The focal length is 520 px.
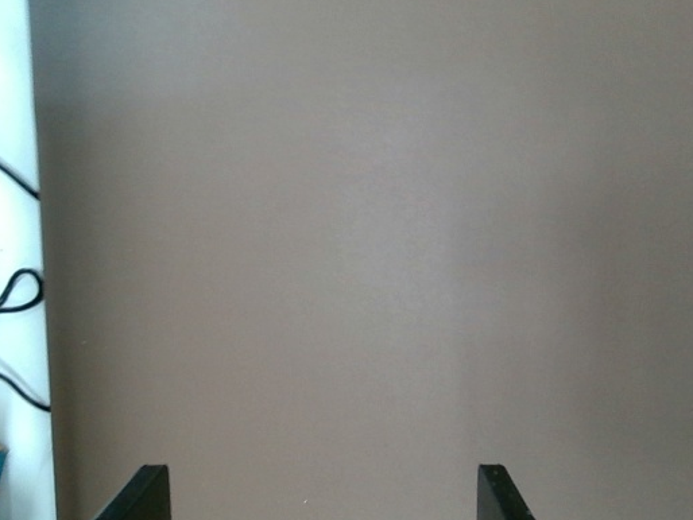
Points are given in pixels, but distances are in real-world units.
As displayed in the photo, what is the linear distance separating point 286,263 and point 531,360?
0.742 feet

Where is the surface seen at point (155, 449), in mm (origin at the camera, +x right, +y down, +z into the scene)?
(-191, 190, 518)

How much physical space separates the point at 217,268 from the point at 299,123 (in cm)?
15.4

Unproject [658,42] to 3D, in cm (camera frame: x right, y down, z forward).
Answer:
(23.3, -16.3, 38.8)

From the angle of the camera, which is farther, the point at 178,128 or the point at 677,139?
the point at 178,128

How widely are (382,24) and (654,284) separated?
11.96 inches

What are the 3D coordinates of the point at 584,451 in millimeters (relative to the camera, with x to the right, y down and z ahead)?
(192, 155, 410)

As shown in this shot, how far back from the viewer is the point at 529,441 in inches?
16.58

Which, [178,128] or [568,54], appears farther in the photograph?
[178,128]

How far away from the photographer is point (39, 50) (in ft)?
1.770

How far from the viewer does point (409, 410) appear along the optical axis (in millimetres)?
447

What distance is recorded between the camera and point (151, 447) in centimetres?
51.9

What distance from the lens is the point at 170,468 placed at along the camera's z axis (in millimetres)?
514

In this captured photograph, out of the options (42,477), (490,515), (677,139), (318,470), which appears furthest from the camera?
(42,477)

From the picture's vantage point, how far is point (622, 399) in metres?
0.401

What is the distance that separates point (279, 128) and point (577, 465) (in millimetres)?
381

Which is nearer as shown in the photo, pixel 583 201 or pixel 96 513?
pixel 583 201

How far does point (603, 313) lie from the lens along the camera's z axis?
1.324 feet

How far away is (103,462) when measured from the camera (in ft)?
1.760

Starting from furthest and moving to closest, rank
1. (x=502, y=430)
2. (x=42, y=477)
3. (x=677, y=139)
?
(x=42, y=477), (x=502, y=430), (x=677, y=139)

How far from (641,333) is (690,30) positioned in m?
0.228

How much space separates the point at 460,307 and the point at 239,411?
0.230 metres

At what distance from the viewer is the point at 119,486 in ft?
1.749
